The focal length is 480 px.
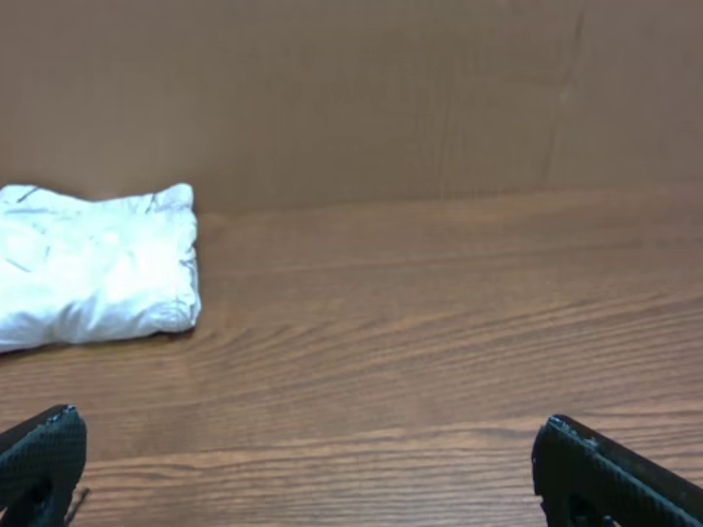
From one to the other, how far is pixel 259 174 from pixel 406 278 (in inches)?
9.38

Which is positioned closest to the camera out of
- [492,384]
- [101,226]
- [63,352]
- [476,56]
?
[492,384]

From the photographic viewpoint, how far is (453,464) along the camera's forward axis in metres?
0.287

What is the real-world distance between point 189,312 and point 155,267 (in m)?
0.057

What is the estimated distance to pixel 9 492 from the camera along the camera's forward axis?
0.225 ft

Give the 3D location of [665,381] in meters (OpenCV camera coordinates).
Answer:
(0.221, 0.083, 0.350)

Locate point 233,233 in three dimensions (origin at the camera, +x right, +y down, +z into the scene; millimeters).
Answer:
(-140, -36, 555)

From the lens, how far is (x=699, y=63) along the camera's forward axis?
1.967 ft

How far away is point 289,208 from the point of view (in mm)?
612

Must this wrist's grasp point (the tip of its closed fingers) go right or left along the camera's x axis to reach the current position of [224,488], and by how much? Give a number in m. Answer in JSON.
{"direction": "left", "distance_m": 0.065}

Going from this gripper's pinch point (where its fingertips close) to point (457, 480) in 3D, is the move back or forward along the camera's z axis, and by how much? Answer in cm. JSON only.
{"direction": "forward", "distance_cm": 18.3}

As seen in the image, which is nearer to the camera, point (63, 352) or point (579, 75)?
point (63, 352)

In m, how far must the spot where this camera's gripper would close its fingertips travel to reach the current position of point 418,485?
0.208

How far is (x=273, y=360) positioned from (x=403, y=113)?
349 mm

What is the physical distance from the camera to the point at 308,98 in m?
0.545

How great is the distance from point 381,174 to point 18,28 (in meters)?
0.427

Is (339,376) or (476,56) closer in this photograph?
(339,376)

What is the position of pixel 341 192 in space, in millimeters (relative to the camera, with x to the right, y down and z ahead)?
(-13, -91, 612)

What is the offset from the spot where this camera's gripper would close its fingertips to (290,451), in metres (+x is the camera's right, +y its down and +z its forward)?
(-0.029, 0.083, 0.197)

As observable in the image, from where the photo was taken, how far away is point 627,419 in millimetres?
320

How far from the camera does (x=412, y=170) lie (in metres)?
0.612

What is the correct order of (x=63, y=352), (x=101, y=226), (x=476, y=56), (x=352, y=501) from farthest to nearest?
(x=476, y=56) → (x=101, y=226) → (x=63, y=352) → (x=352, y=501)

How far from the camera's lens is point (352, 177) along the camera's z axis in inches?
23.77

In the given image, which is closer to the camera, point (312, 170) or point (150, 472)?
point (150, 472)

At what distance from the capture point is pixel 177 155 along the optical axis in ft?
1.825

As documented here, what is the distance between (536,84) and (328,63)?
250mm

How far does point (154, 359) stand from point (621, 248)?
47.6 cm
